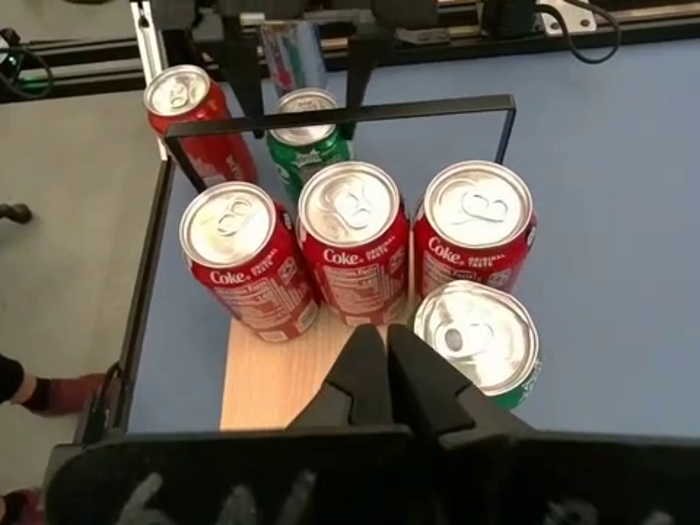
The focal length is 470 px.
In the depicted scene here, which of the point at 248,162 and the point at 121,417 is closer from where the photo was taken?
the point at 121,417

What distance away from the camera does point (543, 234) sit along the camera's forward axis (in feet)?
1.36

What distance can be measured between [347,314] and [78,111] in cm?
178.3

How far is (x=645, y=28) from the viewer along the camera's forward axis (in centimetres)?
48.9

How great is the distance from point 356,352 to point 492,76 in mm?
485

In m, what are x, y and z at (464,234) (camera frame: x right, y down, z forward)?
(0.058, -0.014, 0.241)

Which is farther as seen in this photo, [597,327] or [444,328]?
[597,327]

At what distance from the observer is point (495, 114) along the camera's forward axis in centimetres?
47.8

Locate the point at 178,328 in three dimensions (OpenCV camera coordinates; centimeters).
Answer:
(-15.0, 5.8, 41.3)

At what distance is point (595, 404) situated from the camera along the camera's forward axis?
35.1cm

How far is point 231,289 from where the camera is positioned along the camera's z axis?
258 millimetres

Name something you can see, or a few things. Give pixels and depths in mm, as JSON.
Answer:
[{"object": "Sprite can", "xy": [477, 339], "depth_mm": 211}]

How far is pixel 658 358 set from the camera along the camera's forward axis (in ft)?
1.18

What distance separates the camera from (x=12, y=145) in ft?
5.42

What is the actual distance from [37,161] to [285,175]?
1.63 metres

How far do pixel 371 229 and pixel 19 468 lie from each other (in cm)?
137.2

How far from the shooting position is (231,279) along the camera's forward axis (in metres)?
0.25

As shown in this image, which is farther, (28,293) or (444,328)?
(28,293)
